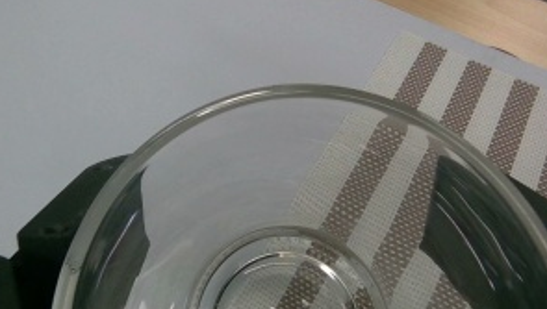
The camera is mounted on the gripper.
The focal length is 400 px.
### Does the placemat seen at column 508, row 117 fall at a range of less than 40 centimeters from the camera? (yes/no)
Yes.

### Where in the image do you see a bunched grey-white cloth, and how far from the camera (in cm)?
No bunched grey-white cloth in this image.

